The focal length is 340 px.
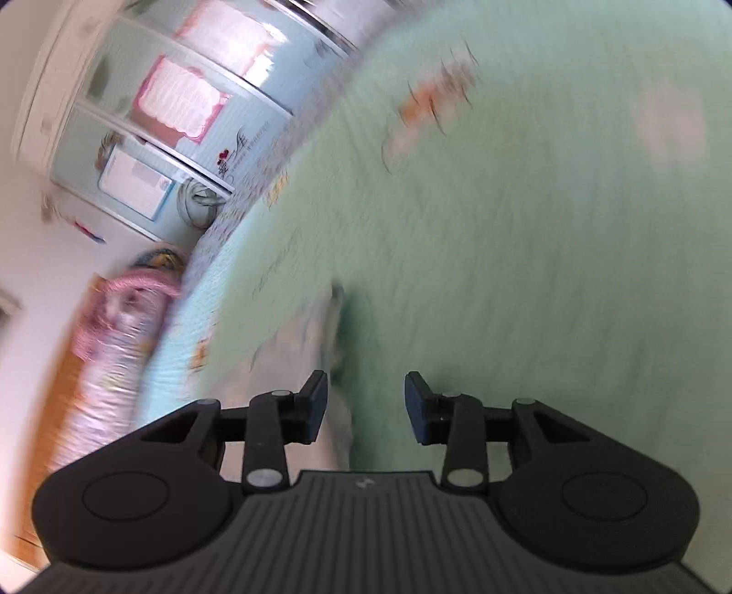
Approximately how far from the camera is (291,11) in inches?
60.63

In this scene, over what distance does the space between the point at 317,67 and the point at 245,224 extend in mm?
1644

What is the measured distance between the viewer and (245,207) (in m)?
1.020

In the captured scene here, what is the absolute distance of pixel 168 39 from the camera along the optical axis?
1440 mm

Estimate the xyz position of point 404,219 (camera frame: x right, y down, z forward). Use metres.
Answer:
(0.031, -0.067, 0.284)

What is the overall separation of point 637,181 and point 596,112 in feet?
0.233

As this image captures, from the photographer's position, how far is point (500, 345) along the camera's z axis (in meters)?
0.161

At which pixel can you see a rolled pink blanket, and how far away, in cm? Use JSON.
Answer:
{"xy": [112, 326], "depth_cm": 116.3}

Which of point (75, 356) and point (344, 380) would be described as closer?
point (344, 380)

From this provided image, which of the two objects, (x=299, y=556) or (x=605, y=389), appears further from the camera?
(x=605, y=389)

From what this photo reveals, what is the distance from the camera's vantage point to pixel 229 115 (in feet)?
6.354

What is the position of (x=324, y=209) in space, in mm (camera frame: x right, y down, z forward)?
(-58, -121, 450)

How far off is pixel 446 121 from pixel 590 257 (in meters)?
0.232

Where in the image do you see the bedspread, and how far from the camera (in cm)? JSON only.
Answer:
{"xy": [526, 251], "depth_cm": 17.3}

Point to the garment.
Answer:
[302,337]

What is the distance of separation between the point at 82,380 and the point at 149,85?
6.279 feet

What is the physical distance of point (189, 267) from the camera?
1.608m

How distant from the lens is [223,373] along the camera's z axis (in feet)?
1.548

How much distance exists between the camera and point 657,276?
0.353 ft

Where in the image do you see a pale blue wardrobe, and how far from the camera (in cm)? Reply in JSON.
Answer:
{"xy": [182, 114], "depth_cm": 184.3}

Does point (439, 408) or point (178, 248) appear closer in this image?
point (439, 408)
